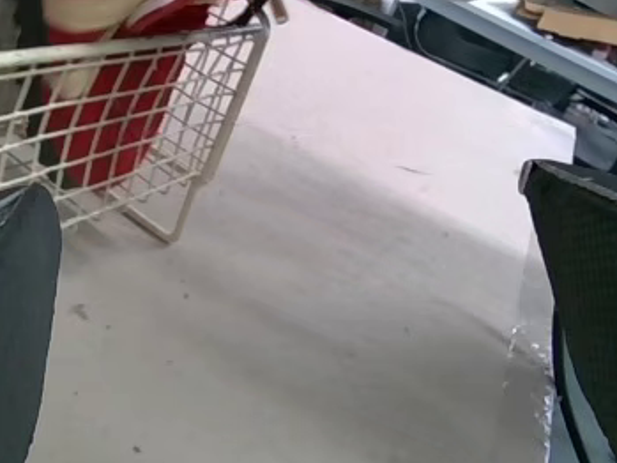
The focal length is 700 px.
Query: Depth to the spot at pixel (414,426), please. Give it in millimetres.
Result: 263 millimetres
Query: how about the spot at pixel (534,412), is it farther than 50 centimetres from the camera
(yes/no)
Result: no
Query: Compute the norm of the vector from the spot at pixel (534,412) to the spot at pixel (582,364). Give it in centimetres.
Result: 22.4 centimetres
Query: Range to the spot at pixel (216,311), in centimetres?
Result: 26.9 centimetres
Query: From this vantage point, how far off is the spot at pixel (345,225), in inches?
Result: 14.5 inches
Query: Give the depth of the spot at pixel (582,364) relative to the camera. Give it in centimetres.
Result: 9.0 centimetres
